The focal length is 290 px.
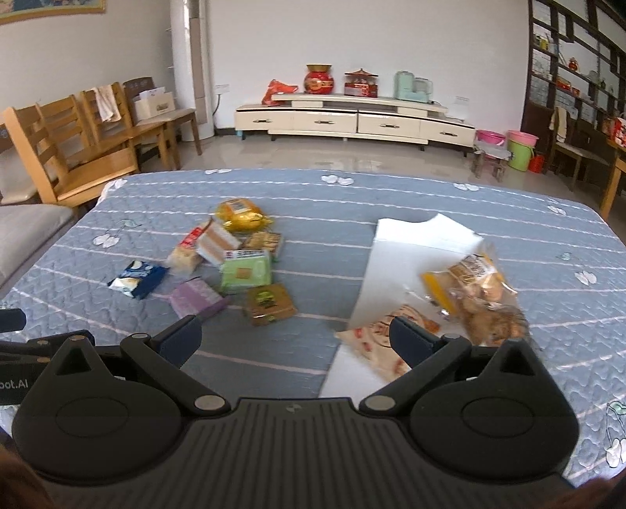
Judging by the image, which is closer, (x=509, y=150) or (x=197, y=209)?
(x=197, y=209)

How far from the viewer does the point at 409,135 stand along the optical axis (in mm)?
2396

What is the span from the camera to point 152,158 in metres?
2.311

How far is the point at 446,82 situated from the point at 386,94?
0.628 metres

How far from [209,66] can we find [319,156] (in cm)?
173.1

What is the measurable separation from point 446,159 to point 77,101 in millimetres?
2943

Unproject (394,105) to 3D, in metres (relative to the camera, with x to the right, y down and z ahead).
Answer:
(0.814, -1.338, 2.306)

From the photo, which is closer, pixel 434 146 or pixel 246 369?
pixel 246 369

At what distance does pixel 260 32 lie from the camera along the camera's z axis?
2285 millimetres

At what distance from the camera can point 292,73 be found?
2.486 meters

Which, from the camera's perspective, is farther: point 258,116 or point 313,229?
point 258,116

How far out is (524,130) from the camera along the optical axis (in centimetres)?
208.6

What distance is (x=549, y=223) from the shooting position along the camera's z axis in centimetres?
42.0

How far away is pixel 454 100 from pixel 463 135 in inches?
13.74

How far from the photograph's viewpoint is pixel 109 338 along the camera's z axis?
246 millimetres

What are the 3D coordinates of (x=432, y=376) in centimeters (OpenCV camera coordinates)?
(3.3, 3.2, 6.6)

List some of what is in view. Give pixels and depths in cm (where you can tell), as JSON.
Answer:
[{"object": "blue-white pack", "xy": [137, 279], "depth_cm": 29.5}, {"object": "orange-printed pack", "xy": [385, 343]}, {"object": "white box", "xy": [411, 255], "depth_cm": 35.1}, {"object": "brown pack", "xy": [270, 304], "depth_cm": 27.9}, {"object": "green pack", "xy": [245, 271], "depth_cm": 31.1}, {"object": "purple pack", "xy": [198, 300], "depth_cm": 27.9}]

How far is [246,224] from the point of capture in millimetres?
386
